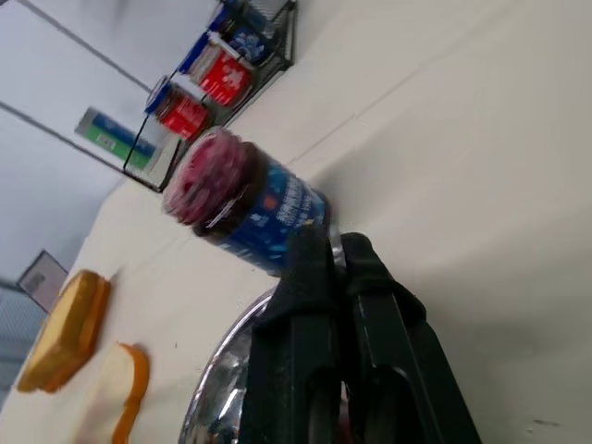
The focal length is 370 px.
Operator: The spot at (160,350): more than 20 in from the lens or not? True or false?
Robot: false
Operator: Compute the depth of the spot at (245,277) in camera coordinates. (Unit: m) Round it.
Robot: 0.26 m
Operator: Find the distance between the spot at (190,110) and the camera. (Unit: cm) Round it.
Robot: 51 cm
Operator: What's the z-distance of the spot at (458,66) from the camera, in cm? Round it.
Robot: 20 cm
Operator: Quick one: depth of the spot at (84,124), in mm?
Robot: 636 mm
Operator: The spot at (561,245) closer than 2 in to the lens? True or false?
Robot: false
